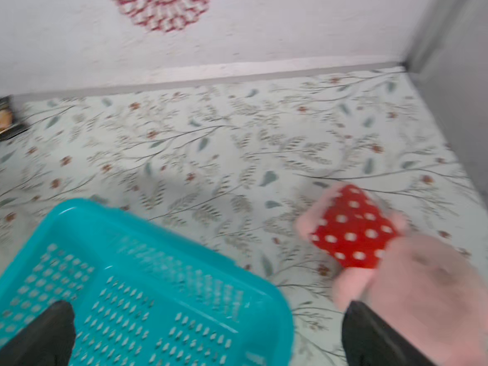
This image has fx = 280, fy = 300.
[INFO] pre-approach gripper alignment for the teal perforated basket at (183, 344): 3.0 cm to the left and 22.9 cm down
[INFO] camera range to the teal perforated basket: 31.8 cm
